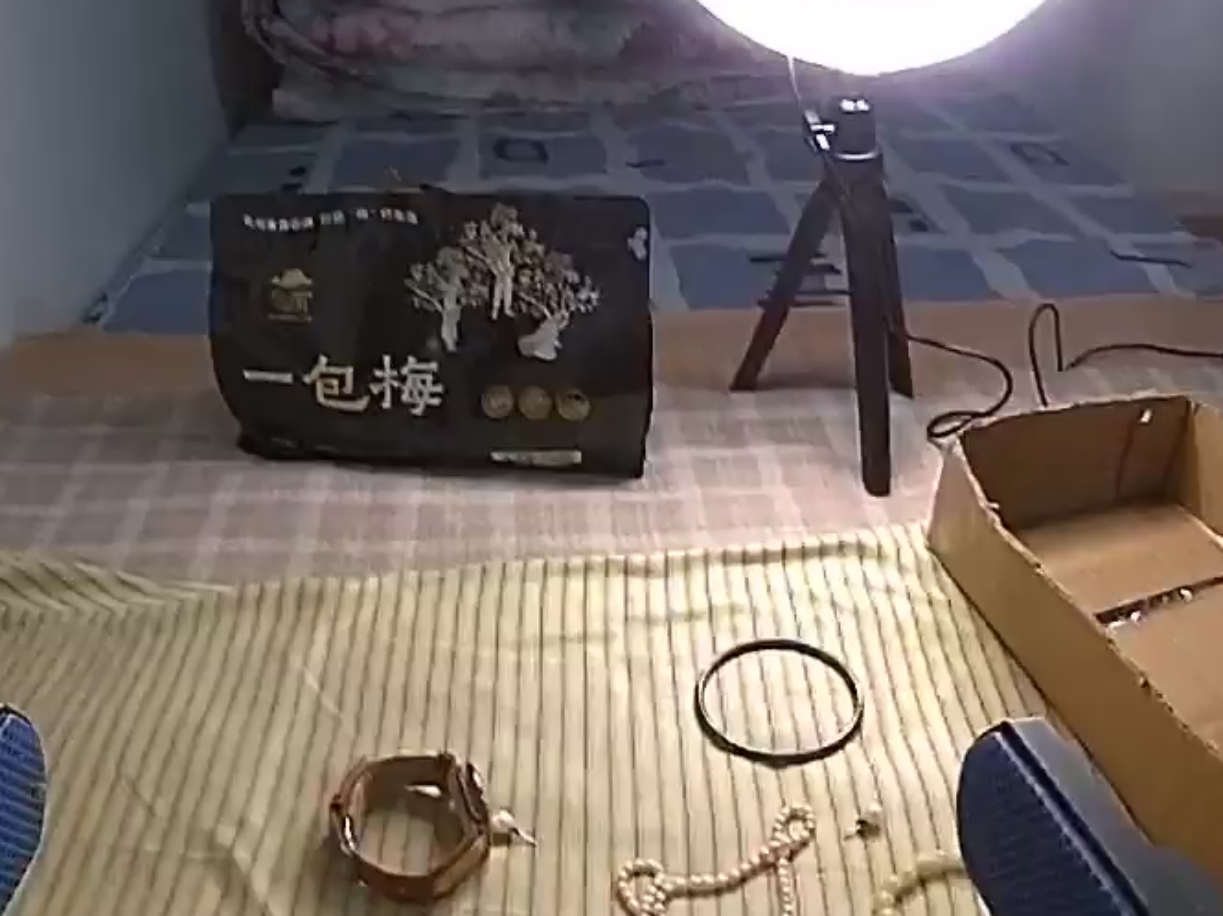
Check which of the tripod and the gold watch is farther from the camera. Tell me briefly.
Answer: The tripod, by depth.
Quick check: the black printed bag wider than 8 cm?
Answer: yes
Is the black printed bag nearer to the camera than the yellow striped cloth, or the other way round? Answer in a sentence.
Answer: That would be the yellow striped cloth.
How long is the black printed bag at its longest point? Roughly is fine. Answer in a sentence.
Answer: That's around 24 cm.
